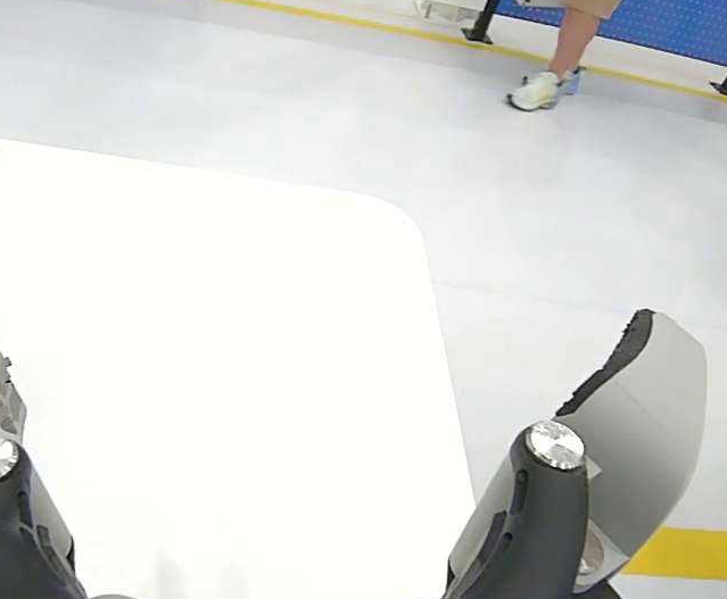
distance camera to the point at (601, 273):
1.71 m.
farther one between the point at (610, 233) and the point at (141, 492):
The point at (610, 233).
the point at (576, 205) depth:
1.94 m.
